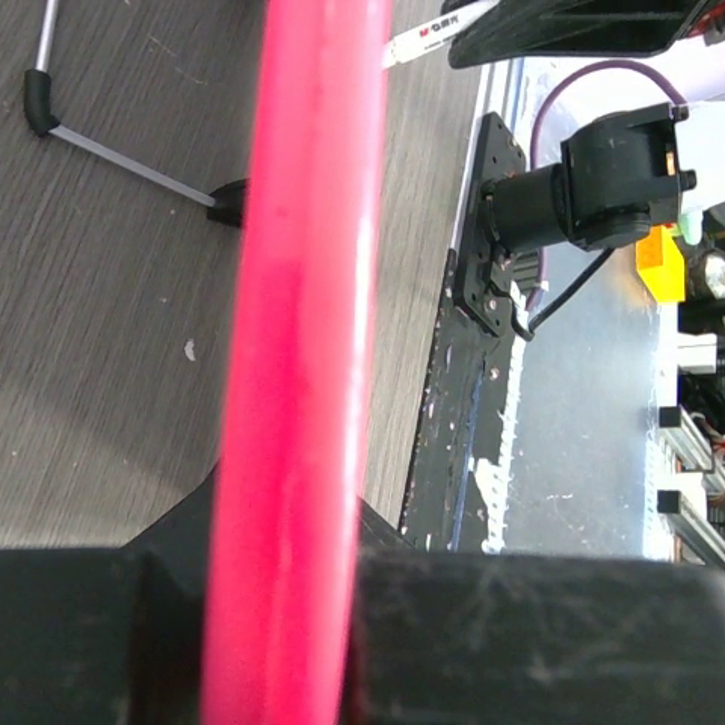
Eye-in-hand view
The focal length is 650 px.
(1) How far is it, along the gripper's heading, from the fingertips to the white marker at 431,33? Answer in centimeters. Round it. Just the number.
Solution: 17
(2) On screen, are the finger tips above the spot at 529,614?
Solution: yes
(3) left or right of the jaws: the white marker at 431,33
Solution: right
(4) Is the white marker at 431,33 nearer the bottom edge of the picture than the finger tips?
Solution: no
